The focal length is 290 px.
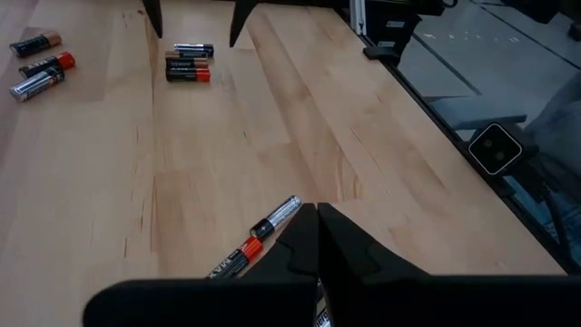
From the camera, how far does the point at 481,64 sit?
8.610 ft

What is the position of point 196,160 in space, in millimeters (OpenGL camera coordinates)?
(-87, 5, -268)

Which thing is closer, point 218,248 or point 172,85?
point 218,248

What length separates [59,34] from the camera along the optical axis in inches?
13.48

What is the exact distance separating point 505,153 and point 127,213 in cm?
35.2

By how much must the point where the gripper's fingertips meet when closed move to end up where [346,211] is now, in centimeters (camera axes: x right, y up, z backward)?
(3.8, -2.1, -15.1)

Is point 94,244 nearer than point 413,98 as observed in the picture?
Yes

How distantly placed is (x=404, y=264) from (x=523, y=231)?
300 millimetres

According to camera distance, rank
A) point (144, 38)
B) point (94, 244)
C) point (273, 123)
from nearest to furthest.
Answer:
point (94, 244)
point (273, 123)
point (144, 38)

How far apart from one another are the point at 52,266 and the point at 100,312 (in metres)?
0.207

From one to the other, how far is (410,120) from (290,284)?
37.7 cm

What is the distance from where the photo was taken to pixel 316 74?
0.406 m

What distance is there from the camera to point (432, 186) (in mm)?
301

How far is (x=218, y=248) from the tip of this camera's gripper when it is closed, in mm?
132

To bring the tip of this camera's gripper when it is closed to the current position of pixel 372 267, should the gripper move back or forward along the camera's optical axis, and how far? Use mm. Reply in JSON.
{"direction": "back", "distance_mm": 48}

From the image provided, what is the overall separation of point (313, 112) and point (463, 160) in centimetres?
18.2

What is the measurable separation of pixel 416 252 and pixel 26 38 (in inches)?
18.81

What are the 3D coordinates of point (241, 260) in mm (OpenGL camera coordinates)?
(-36, -66, -205)

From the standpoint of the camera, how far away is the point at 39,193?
0.219 m

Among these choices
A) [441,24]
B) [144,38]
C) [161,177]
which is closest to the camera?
[161,177]

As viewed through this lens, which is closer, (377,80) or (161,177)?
(161,177)

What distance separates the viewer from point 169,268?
0.201 meters

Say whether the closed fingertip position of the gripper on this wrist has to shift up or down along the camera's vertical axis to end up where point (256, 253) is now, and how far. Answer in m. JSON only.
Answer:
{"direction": "down", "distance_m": 0.045}

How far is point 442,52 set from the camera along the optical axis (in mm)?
2632

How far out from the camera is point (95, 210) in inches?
8.61

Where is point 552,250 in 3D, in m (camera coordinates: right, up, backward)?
(0.241, -0.078, -0.270)

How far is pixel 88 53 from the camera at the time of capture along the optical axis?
34.4 centimetres
